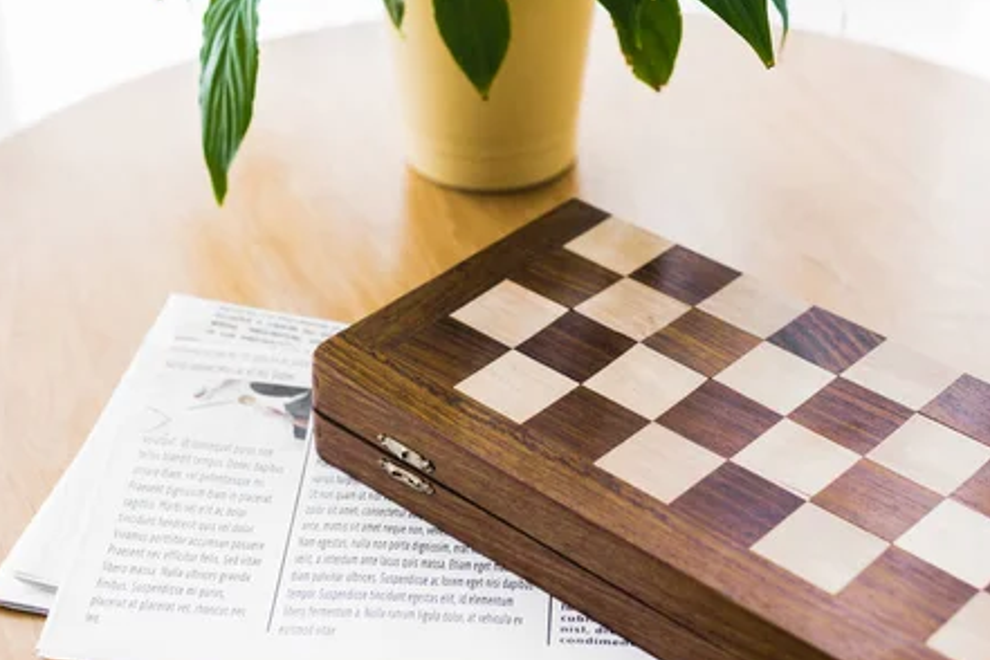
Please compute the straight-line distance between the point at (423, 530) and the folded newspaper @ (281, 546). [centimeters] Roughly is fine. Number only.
6

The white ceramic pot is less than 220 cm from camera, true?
yes

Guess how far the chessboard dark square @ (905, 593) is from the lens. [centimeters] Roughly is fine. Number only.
92

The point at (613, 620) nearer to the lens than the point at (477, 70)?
yes

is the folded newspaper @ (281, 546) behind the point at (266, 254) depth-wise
no

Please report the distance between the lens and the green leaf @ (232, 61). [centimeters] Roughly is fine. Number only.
111

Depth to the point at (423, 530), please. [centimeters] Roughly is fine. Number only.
103

